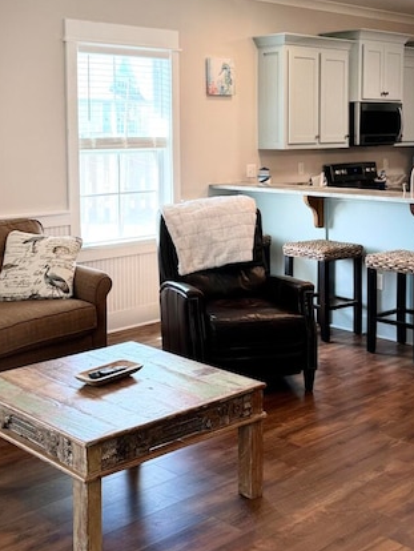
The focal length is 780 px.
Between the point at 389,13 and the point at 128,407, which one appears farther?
the point at 389,13

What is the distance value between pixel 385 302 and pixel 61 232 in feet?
7.37

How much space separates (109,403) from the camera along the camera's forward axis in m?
2.87

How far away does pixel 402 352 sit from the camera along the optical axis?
16.7 feet

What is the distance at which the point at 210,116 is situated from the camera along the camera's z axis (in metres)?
6.00

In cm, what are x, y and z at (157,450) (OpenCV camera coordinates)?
(-17, 59, 276)

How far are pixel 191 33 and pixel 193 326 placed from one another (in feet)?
8.57

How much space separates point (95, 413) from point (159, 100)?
11.0 feet

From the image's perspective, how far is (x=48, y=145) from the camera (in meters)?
4.99

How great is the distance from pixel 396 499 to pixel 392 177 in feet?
17.2

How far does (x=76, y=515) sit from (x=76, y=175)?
2926 millimetres

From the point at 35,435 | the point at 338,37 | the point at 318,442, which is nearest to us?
the point at 35,435

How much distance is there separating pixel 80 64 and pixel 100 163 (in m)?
0.69

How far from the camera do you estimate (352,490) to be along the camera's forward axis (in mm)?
3224

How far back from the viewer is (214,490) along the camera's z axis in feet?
10.6

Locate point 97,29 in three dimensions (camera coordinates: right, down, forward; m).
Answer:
(-0.74, -1.66, 5.12)

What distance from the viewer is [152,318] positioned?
5821 millimetres

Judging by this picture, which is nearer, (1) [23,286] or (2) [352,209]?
(1) [23,286]

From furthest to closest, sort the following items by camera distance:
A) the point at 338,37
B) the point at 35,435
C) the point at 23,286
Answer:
the point at 338,37
the point at 23,286
the point at 35,435

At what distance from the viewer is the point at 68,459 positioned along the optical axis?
2.64 metres

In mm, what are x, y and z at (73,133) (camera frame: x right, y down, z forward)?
(-886, -940, 5101)

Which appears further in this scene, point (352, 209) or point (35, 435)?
point (352, 209)

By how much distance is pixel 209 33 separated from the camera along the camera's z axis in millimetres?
5867
